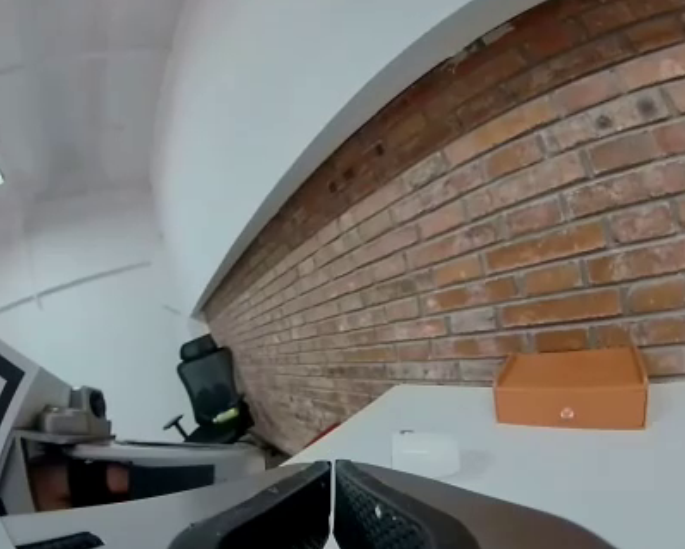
Which is more close to camera, the surface at (334, 150) or the surface at (145, 470)?

the surface at (145, 470)

How far does the camera sit from the surface at (128, 212)? Use inches.

91.5 inches

If I'm looking through this camera, how far away is the surface at (126, 133)? Use inches.

71.8 inches

How far do you reckon the surface at (145, 470) is from the surface at (126, 133)? Use inches.

111.7 inches

